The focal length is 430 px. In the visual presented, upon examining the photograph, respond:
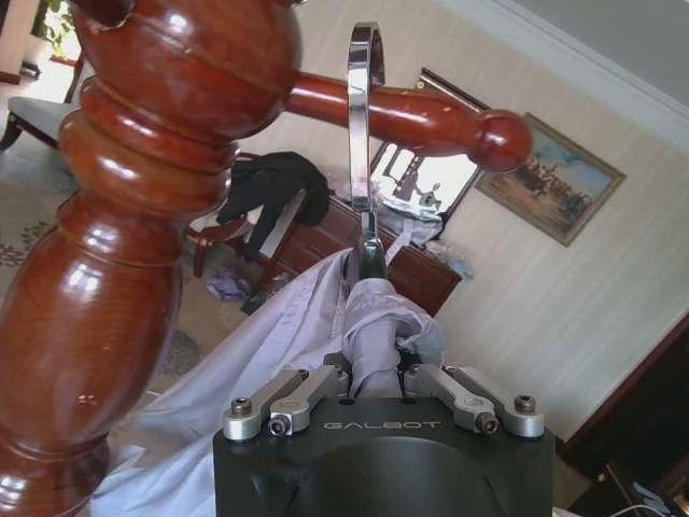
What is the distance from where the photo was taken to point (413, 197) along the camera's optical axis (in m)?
3.158

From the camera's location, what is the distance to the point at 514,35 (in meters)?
2.852

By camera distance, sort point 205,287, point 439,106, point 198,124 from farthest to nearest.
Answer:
point 205,287
point 439,106
point 198,124

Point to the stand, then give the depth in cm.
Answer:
(120,248), 18.9 cm

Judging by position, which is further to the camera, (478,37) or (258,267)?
(258,267)

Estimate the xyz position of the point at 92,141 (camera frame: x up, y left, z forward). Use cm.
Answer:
(5.0, 10.3, 17.1)

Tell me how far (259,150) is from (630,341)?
320.3cm

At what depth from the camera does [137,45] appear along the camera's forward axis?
14.8 cm

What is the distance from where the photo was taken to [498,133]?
19.7 cm

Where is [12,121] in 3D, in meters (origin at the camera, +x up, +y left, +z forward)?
(0.937, 2.191, 2.759)

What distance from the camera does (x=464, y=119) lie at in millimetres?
197

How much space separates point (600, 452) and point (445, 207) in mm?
2257

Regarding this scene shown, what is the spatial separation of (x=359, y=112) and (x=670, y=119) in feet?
11.554

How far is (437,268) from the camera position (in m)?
2.808

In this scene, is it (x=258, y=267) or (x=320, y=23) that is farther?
(x=258, y=267)

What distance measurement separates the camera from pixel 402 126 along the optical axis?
0.655 ft

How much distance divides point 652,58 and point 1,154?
13.481 ft

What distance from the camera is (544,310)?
3258mm
